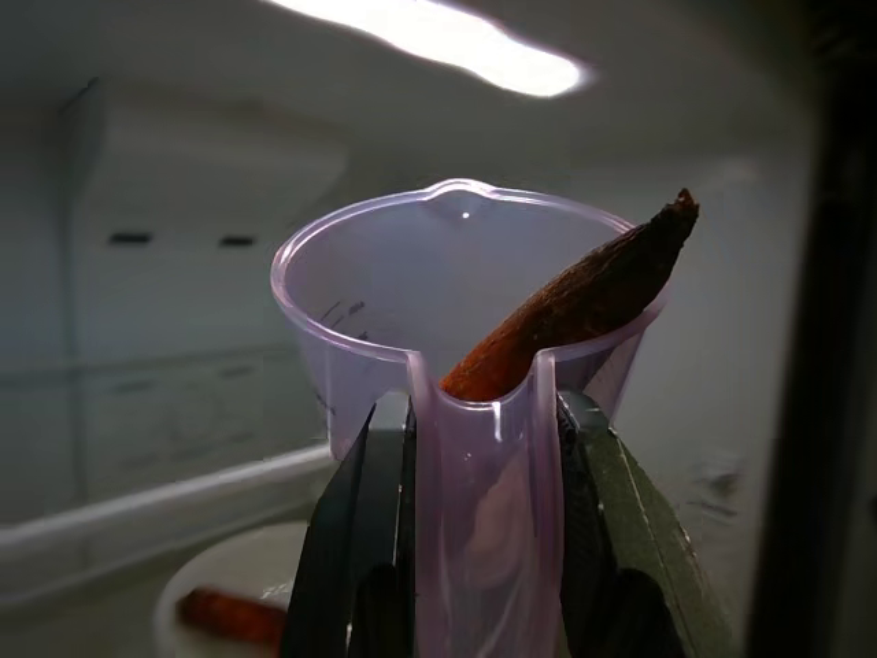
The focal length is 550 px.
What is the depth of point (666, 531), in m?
0.067
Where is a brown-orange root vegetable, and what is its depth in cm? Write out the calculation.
Position in the image: (576, 309)
Opposite edges: (555, 277), (599, 337)
Apparent size = sqrt((599 - 555)^2 + (337 - 277)^2) = 74 px
Real size ≈ 1.5 cm
Depth = focal length * real size / apparent size = 550 * 1.5 / 74 = 11.1 cm
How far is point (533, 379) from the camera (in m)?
0.096
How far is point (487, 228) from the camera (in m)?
0.166
